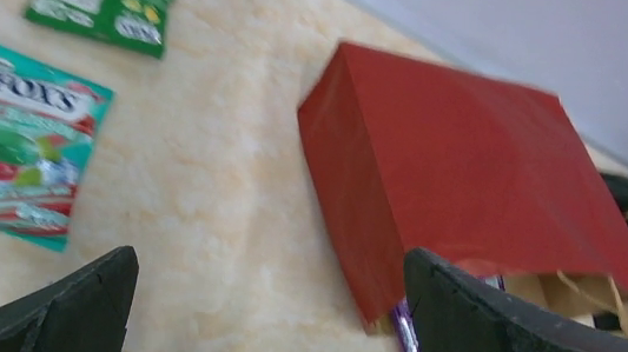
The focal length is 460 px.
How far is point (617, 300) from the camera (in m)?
0.451
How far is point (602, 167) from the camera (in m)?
0.783
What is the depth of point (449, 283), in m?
0.111
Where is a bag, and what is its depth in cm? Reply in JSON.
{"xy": [464, 166], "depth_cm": 40.6}
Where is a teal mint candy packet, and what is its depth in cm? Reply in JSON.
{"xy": [4, 163], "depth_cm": 39.1}
